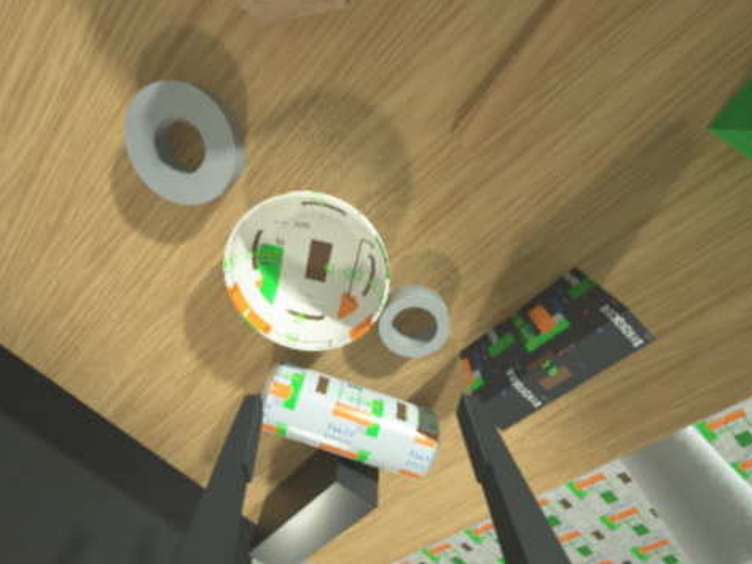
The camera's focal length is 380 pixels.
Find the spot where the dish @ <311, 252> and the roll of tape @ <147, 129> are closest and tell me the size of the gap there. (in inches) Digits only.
1
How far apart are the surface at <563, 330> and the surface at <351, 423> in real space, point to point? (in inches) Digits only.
6
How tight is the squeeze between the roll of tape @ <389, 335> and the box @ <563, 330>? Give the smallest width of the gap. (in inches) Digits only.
1
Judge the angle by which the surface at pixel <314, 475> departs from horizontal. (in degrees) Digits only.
90
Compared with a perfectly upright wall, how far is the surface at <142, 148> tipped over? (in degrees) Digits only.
90
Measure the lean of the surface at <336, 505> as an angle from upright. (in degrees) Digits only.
90
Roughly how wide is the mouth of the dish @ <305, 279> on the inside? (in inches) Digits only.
4
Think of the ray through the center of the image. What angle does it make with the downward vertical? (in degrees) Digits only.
22
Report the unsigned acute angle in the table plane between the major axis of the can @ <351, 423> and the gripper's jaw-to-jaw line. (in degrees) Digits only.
18
